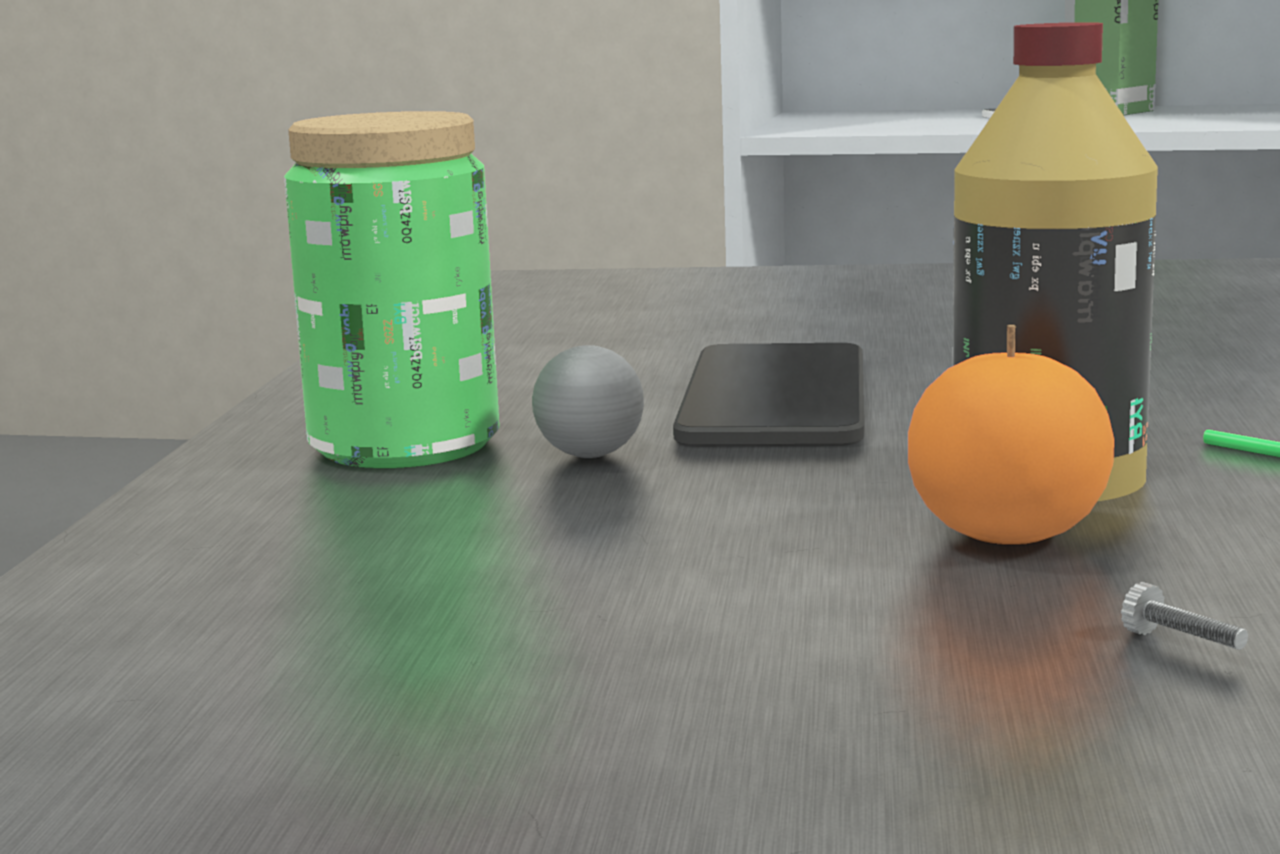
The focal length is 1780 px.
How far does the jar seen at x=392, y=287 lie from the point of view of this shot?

67.3 centimeters

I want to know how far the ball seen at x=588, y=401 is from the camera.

67.6 centimeters

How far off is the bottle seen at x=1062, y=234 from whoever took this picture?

59.7 centimeters

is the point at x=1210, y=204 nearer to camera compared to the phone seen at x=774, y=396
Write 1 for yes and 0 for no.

0

